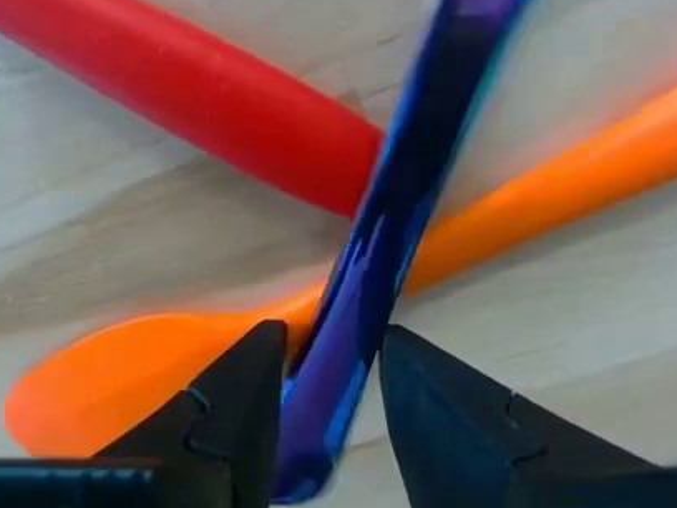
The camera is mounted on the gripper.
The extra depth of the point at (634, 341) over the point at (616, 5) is 2.8 cm.
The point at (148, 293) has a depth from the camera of 9.6 cm.
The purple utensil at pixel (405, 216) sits 8.0 cm from the camera.
